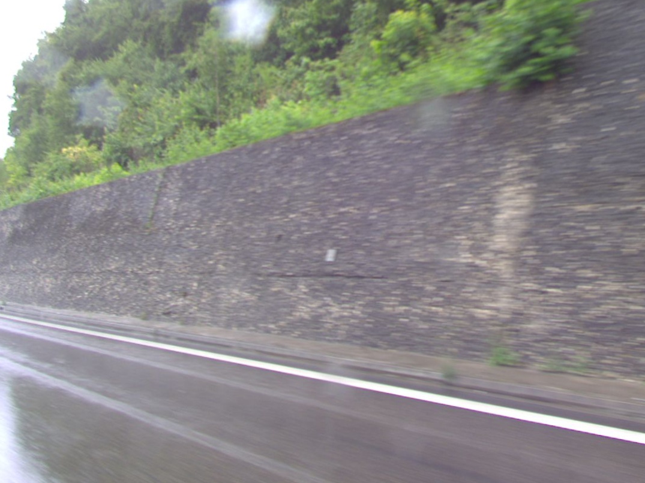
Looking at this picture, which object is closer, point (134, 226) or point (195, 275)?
point (195, 275)

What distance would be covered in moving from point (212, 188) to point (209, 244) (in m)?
1.51

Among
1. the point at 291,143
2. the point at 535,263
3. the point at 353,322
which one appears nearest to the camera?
the point at 535,263

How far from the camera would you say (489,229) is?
27.6ft

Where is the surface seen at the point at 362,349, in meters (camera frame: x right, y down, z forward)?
(0.66, 1.67, 9.50)

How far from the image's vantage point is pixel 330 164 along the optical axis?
464 inches

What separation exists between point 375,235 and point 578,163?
3.60 meters

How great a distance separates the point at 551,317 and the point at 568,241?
3.25 feet

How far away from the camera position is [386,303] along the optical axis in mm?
9441

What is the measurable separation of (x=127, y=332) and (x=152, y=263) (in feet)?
7.32

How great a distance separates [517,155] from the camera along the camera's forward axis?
27.7 feet

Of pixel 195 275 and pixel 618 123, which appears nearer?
pixel 618 123

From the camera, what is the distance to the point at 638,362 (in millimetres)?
6241

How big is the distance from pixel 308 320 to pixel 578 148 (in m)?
5.42

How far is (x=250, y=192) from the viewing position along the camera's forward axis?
13514 millimetres

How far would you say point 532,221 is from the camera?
7.95 m

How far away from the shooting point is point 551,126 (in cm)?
807

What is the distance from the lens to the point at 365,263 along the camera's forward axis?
1009 centimetres

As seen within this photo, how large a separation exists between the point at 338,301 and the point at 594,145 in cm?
485

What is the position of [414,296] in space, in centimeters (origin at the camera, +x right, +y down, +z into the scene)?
(142, 82, 903)

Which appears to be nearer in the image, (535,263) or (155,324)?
(535,263)

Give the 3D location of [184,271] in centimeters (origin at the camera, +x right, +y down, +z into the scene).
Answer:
(-327, 72, 1486)

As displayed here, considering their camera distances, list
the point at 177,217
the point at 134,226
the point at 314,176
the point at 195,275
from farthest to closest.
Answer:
the point at 134,226 > the point at 177,217 > the point at 195,275 > the point at 314,176
